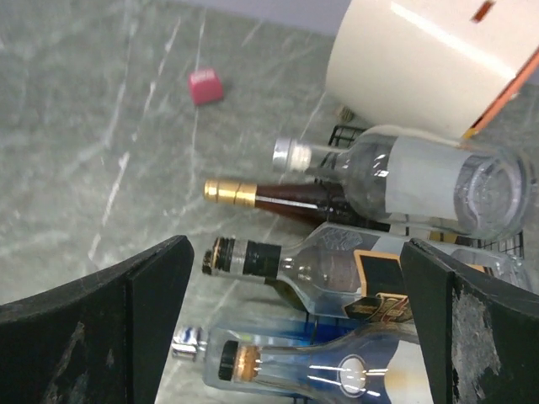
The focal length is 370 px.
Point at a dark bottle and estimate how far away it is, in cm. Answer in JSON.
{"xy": [312, 202], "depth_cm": 42.9}
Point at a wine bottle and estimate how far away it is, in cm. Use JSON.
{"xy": [423, 180], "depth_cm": 32.2}
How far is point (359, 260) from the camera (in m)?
0.29
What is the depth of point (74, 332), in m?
0.08
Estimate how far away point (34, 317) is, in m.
0.07
